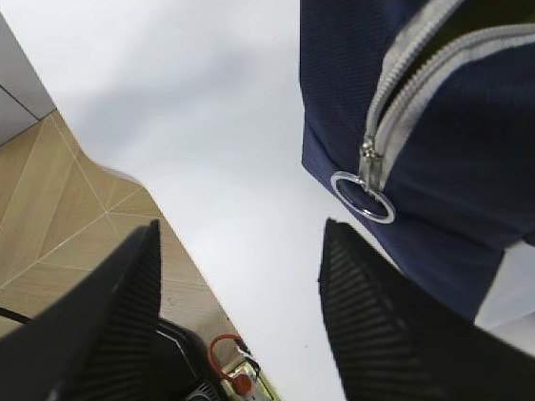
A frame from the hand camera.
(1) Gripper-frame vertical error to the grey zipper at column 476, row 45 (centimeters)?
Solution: The up/down move of the end effector in its own frame that lines it up with the grey zipper at column 476, row 45 is 5.0 centimeters up.
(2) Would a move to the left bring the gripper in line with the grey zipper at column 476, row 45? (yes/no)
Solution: no
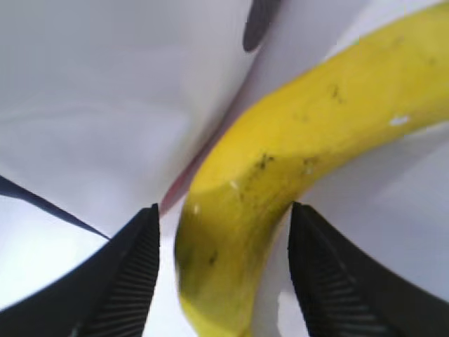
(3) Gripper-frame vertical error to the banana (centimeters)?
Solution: The up/down move of the end effector in its own frame that lines it up with the banana is 5.0 centimeters up.
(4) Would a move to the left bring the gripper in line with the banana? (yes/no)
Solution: no
